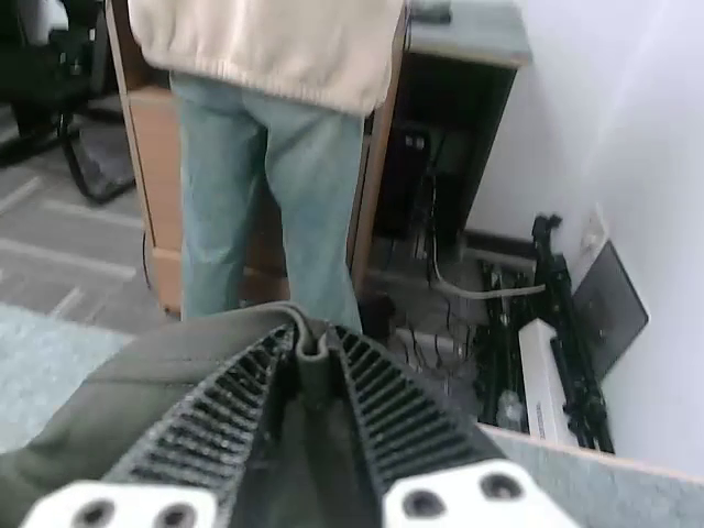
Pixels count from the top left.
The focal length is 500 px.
1. Okay, the spot at pixel column 195, row 216 versus the spot at pixel column 255, row 251: which one's closer to the camera?
the spot at pixel column 195, row 216
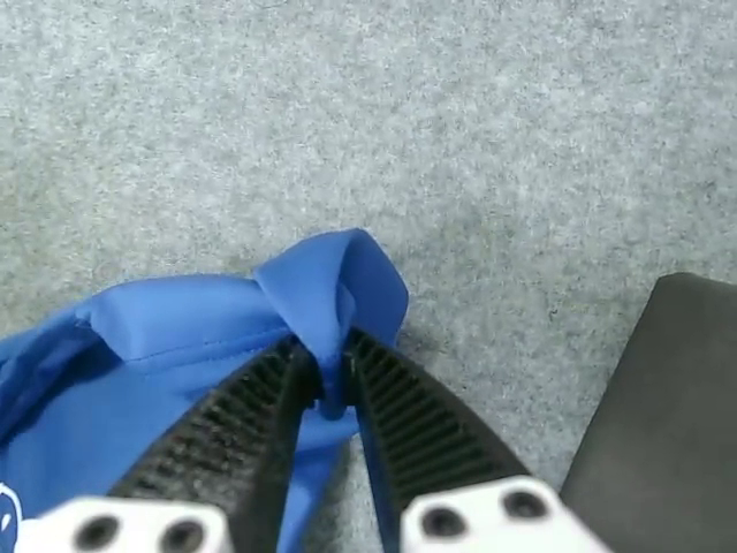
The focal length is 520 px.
2. Okay, the spot at pixel column 290, row 131 versus the spot at pixel column 495, row 379: which one's closer to the camera?
the spot at pixel column 495, row 379
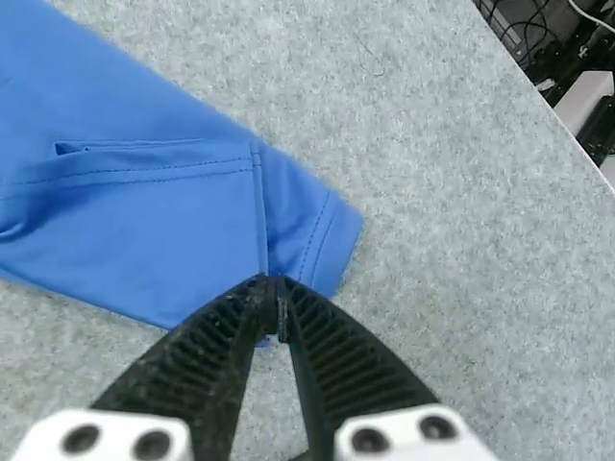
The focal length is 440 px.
3. Okay, the spot at pixel column 527, row 230 versus the spot at pixel column 279, row 73: which one's closer to the camera?
the spot at pixel column 279, row 73
